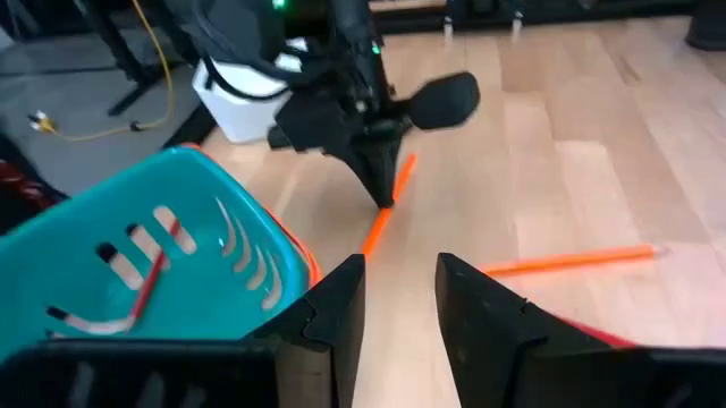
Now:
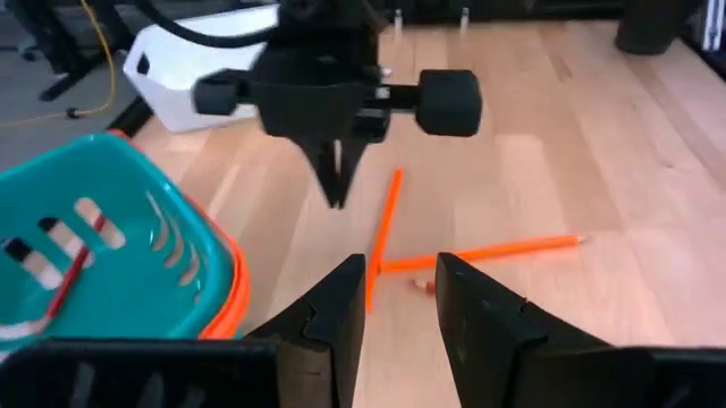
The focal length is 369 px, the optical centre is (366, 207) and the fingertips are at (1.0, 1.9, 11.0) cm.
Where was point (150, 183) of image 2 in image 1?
[225, 192]
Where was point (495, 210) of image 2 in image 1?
[559, 219]
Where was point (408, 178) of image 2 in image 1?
[468, 188]
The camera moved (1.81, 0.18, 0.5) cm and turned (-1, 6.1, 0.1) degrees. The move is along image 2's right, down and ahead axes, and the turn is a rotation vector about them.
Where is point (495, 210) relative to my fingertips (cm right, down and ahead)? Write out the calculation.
Same point in image 1: (559, 219)
Lens distortion: small, but there's too little parallax to triangulate reliably
Estimated depth ≈ 32.9 cm
Right of the camera = (x − centre x) × depth / focal length = (495 − 366) × 32.9 / 369 = 11.5 cm
Down from the camera = (y − centre y) × depth / focal length = (210 − 207) × 32.9 / 369 = 0.3 cm
From the fingertips = (right, down, depth) − fingertips = (11.5, 0.3, 32.9) − (1.0, 1.9, 11.0) = (10.5, -1.6, 21.9) cm
Between the fingers? no
